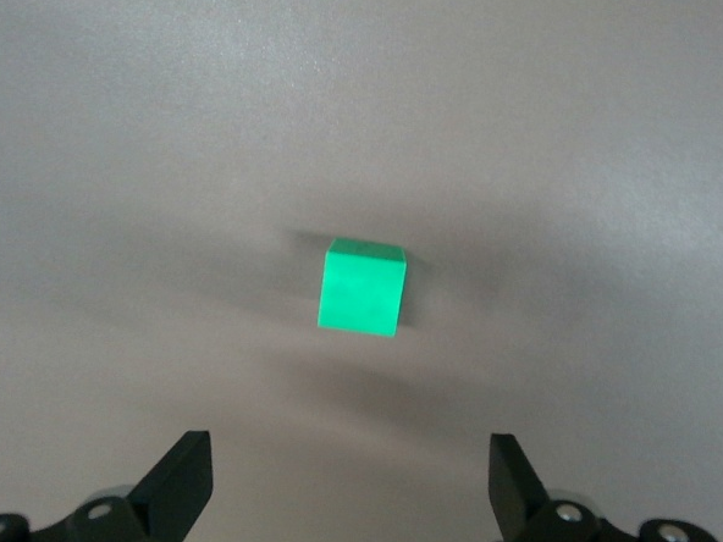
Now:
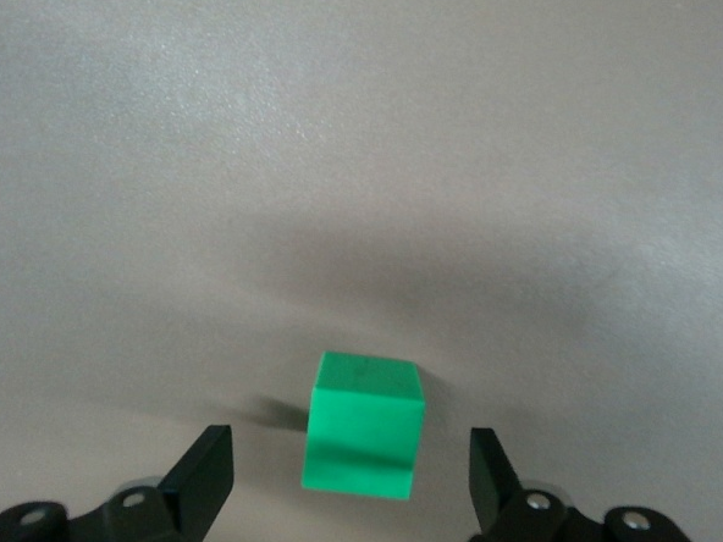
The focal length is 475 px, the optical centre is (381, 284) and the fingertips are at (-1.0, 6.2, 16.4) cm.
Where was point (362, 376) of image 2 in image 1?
[361, 250]
